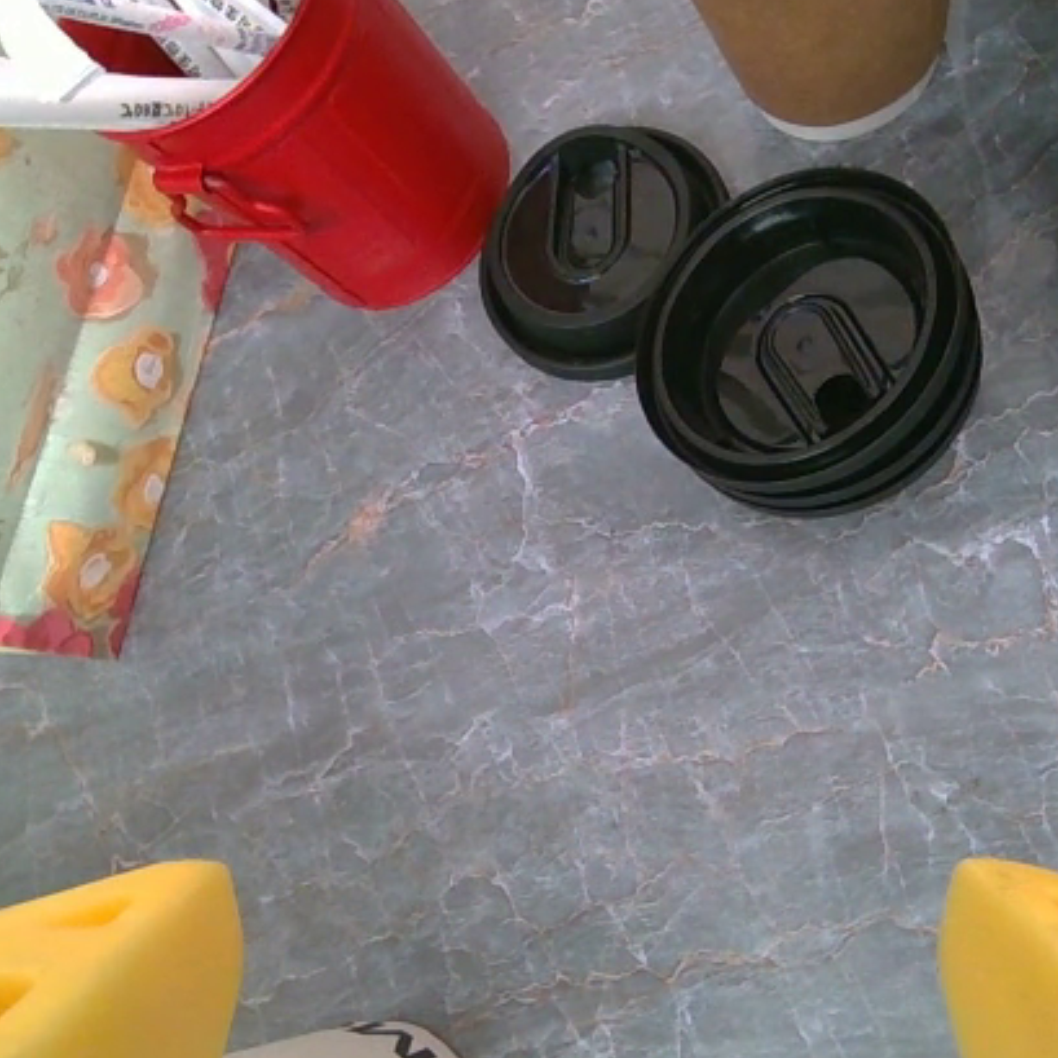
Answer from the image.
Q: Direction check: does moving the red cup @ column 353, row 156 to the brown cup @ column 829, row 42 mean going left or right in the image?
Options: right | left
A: right
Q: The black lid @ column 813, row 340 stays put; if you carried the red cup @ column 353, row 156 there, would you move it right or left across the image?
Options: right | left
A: right
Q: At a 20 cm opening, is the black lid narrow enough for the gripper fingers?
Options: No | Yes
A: Yes
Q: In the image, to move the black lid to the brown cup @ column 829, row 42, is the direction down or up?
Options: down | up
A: up
